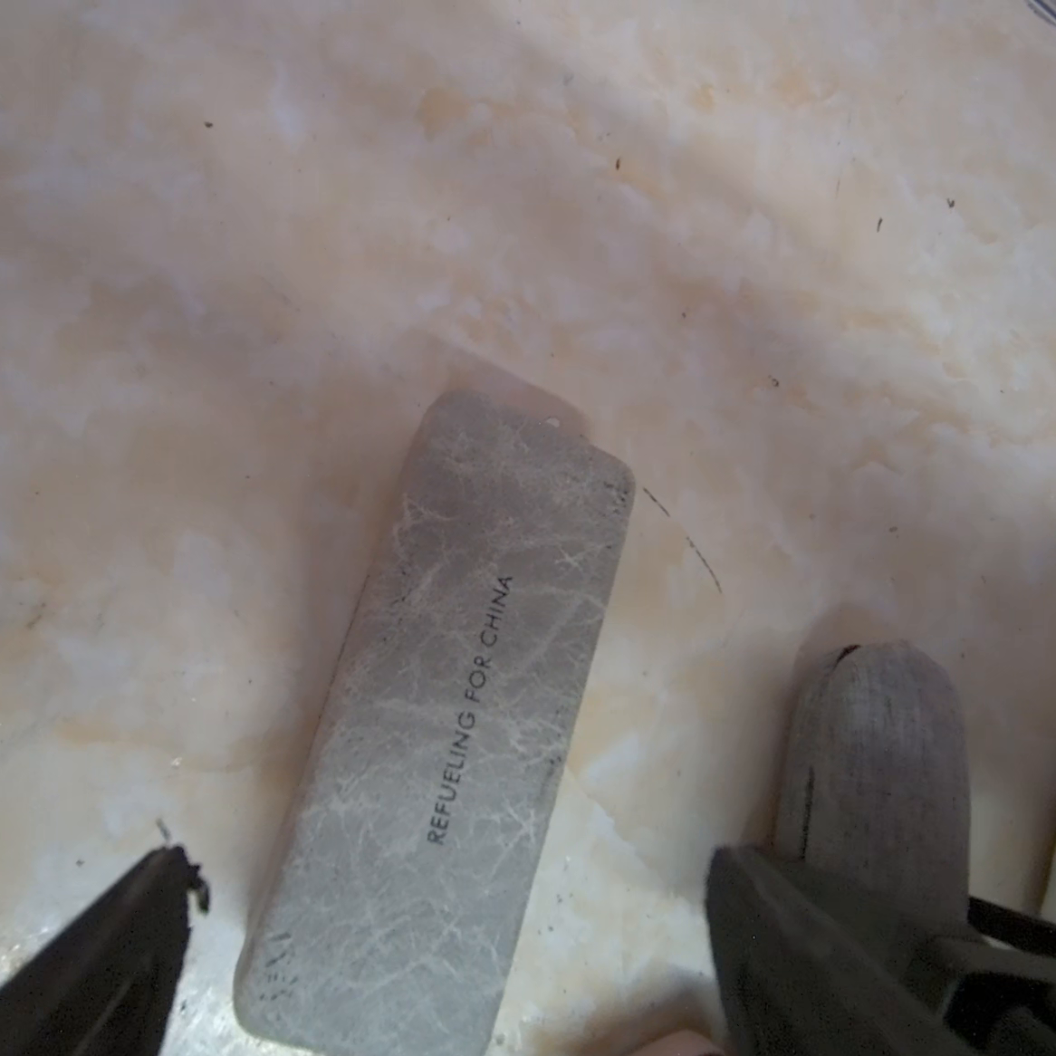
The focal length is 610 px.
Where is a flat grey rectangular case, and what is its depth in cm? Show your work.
Position in the image: (449, 716)
Edge pixels: (327, 700), (560, 775)
Span in pixels = √((560 − 327)² + (775 − 700)²) = 245 px
Actual span ≈ 6.5 cm
Distance = focal length × actual span / span in pixels = 610 × 6.5 / 245 = 16.2 cm
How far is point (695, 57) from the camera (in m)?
0.244
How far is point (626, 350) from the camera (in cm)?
22.1
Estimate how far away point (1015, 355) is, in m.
0.277
